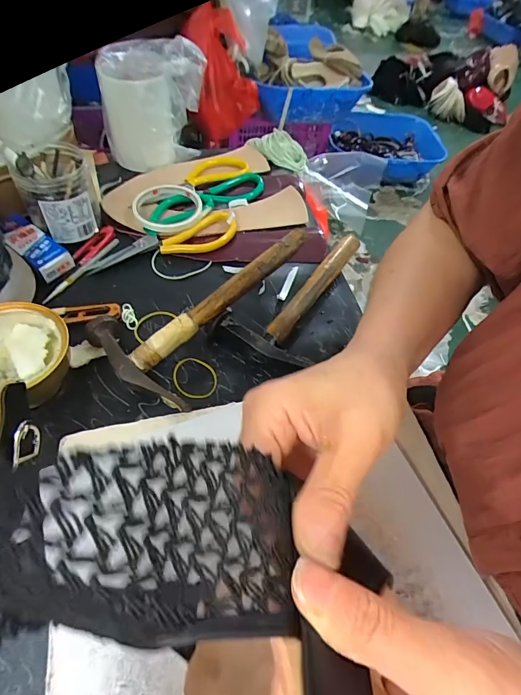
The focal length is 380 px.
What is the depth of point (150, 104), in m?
0.478
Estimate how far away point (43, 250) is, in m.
0.426
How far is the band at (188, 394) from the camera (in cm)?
37.6
